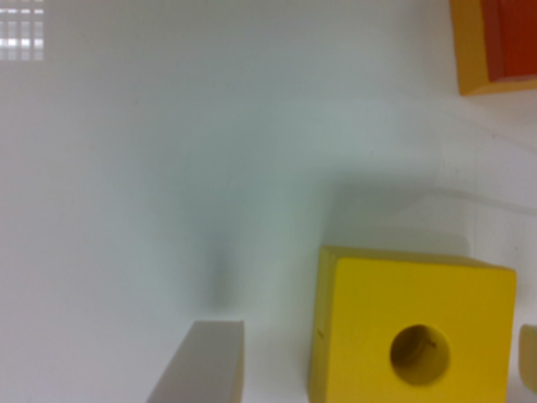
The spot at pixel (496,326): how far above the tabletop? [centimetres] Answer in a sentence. It's 2.8 cm up.
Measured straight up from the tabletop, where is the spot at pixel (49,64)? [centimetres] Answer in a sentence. Its height is 0.0 cm.
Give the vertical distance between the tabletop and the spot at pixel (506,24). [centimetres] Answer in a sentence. Its height is 2.7 cm.
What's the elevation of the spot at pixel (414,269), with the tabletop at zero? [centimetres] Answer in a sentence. It's 2.8 cm up.
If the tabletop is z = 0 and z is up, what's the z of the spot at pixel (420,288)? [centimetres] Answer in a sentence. It's 2.8 cm up.
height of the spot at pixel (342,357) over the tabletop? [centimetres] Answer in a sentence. Its height is 2.8 cm.
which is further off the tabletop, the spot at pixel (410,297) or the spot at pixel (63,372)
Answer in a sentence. The spot at pixel (410,297) is higher.
